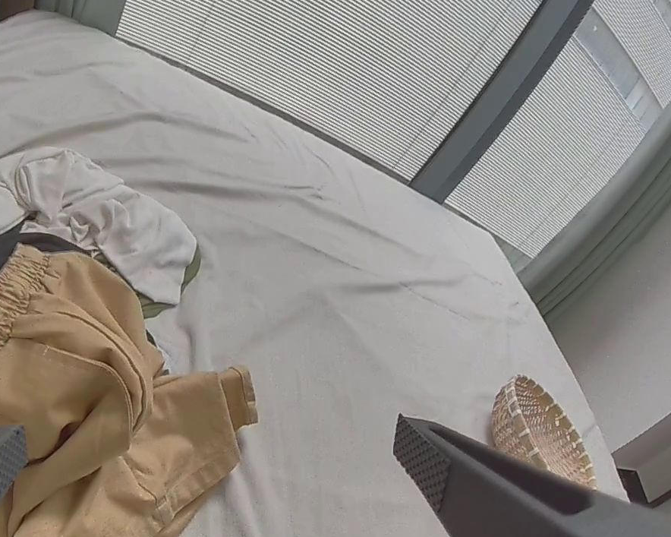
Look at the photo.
### the depth at pixel (x=296, y=58)? Say it as you would aloud.
four feet

### Estimate the distance from the camera to pixel (x=392, y=260). Say it as you would aloud.
three feet

### what is distance of pixel (x=266, y=156) to the camera
Say it as you would aloud.
three feet

### Estimate depth: pixel (x=357, y=150). Say it as you would aloud.
five feet

### How far does pixel (x=299, y=109) sit from pixel (x=347, y=46)? Say it as you would aloud.
one foot

### Given pixel (x=206, y=289) and pixel (x=299, y=109), return the one farther from the camera.
pixel (x=299, y=109)

### Need depth of pixel (x=347, y=46) from the camera. Say it as you would aloud.
four feet

